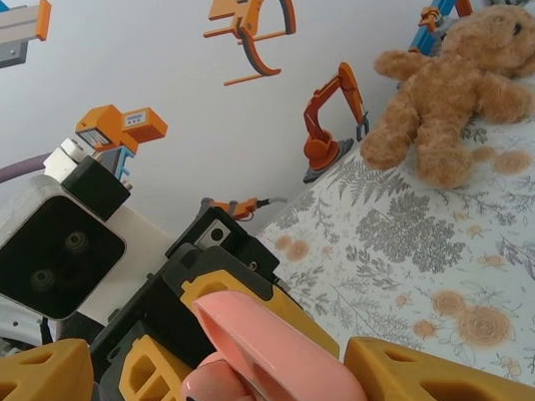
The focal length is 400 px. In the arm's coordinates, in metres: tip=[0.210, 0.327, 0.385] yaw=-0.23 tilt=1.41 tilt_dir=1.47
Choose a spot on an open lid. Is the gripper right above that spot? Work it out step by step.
Open lid: at (280, 370)
Spot straight below the gripper: (244, 377)
Offset right in the image ~ 0.017 m
Offset up in the image ~ -0.009 m
Image right, in the arm's axes = (cos(yaw), sin(yaw)) = (cos(-0.23), sin(-0.23)) = (0.974, -0.228)
Image up, in the arm's axes = (-sin(yaw), cos(yaw)) = (0.228, 0.974)
Move = offset right * image right + offset up * image up = 0.017 * (0.974, -0.228) + (-0.009) * (0.228, 0.974) = (0.015, -0.013) m
New position = tip + move = (0.210, 0.327) + (0.015, -0.013) = (0.225, 0.314) m
Length of the move = sqrt(0.015**2 + (-0.013)**2) = 0.01985 m
Lined up (within 0.02 m)? 0.01985 < 0.02, so yes
